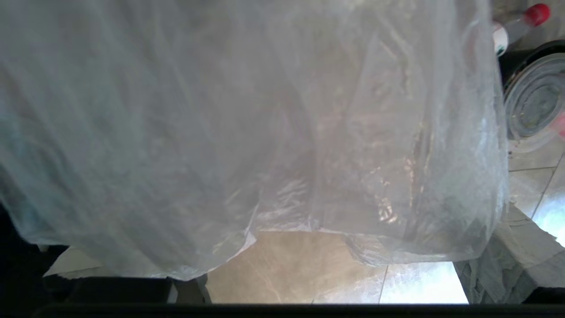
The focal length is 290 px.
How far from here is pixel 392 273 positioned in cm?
68.7

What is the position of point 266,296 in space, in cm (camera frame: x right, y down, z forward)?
(-3.9, 30.1, 63.1)

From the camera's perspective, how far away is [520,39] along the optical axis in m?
0.482

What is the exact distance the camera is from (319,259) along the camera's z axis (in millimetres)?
616

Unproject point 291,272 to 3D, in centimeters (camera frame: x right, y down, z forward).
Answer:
(1.7, 24.3, 61.7)

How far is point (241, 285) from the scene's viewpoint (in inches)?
23.81

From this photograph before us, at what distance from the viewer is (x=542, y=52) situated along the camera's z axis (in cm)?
45.9

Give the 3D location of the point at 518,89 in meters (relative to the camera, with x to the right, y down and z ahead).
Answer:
(0.401, -0.121, 0.483)

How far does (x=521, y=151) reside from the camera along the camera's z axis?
0.601m

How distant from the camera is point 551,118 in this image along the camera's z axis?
56.0cm

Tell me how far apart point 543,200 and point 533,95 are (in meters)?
0.339

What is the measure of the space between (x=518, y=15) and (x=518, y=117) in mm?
175

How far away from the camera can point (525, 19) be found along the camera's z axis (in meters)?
0.470

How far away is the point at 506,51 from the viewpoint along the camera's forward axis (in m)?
0.484
